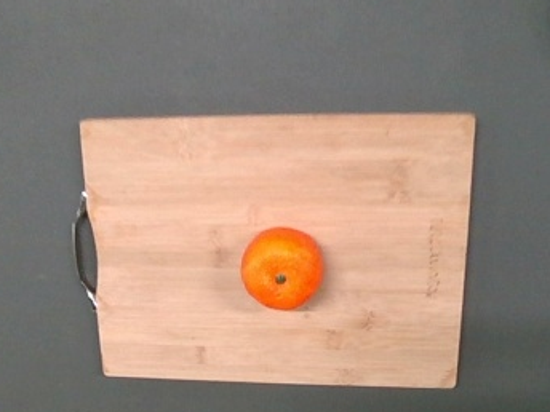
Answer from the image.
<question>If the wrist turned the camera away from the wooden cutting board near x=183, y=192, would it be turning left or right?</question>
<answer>Right</answer>
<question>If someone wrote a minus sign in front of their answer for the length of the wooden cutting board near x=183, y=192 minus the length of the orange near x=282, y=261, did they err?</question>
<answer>Yes</answer>
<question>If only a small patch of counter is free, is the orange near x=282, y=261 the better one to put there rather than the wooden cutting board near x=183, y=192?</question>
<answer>Yes</answer>
